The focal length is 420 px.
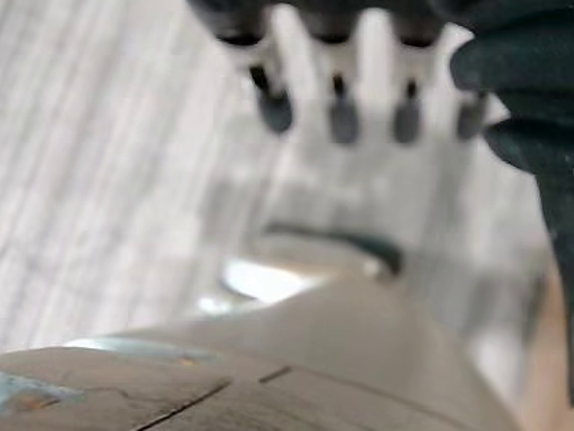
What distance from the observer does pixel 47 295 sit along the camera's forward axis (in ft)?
1.729

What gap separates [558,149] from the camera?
0.061m

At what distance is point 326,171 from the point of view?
51.1 centimetres

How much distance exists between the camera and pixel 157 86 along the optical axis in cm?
52.3

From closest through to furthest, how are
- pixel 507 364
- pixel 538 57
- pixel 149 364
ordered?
pixel 538 57
pixel 149 364
pixel 507 364

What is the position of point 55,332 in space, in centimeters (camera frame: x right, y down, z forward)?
(-25.9, 13.4, 52.6)

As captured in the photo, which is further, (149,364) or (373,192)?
(373,192)

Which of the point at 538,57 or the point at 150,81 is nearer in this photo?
the point at 538,57

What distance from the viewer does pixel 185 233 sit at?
20.42 inches

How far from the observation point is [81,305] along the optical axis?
0.525 m

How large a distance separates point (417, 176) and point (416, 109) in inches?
13.42

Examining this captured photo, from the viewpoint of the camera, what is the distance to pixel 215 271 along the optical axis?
51.6 centimetres

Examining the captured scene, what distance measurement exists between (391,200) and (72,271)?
38.2 centimetres

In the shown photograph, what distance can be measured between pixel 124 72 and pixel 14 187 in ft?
0.589

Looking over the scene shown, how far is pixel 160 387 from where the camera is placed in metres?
0.107

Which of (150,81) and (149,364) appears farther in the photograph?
(150,81)

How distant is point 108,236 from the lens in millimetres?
524

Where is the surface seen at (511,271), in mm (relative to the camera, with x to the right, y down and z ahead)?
(292, 74, 501)

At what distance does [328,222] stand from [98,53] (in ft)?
1.079

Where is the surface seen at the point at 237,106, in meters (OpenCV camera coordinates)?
(-0.056, -0.130, 0.517)

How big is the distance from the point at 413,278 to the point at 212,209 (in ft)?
0.855

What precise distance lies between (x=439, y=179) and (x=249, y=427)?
0.469m

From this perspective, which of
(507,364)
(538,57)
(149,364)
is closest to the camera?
(538,57)
